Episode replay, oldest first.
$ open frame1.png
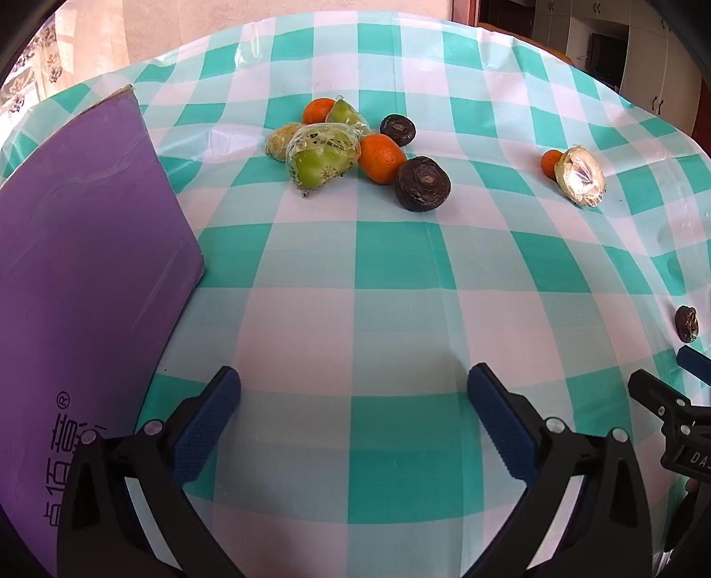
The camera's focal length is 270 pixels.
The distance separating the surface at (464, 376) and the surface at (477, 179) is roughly 18.7 centimeters.
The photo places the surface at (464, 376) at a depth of 11.5 centimeters.
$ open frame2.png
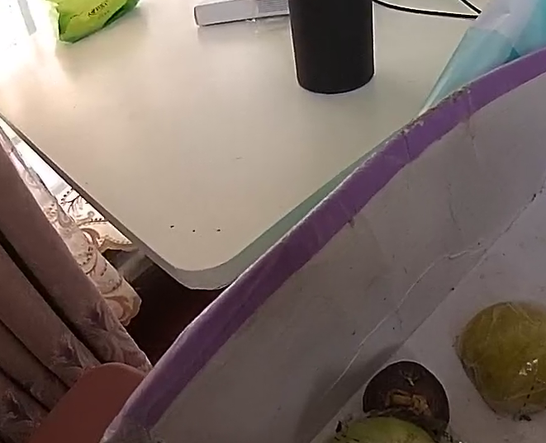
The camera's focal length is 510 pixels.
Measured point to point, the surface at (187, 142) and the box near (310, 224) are 25.0 centimeters apart.
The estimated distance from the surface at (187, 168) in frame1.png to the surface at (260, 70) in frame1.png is 16.7 centimeters.
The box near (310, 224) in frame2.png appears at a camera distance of 16.5 centimeters.
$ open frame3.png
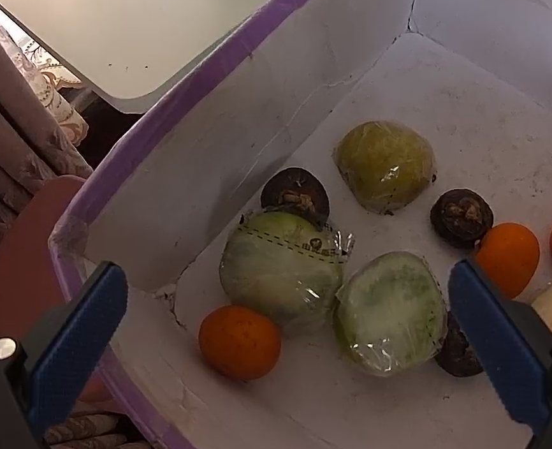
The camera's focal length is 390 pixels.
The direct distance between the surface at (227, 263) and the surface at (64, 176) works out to 46.8 centimeters.
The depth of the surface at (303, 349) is 21.2 centimeters.
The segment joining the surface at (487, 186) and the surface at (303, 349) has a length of 16.0 centimeters.
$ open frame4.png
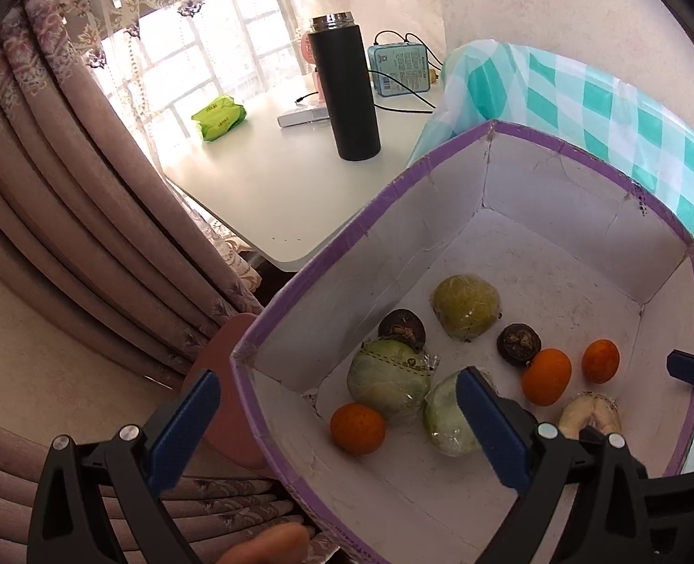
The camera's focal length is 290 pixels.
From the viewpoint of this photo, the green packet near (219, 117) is 57.7 centimeters away.
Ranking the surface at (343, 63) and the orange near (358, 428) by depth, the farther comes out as the surface at (343, 63).
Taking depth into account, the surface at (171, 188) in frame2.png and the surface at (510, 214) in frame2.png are 22.5 centimeters apart.
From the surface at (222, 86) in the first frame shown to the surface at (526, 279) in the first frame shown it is 40.2 centimeters.
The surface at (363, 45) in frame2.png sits 38.5 centimeters from the camera.
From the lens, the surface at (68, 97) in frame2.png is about 51.5 centimeters away.
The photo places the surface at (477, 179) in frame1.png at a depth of 21.9 centimeters.
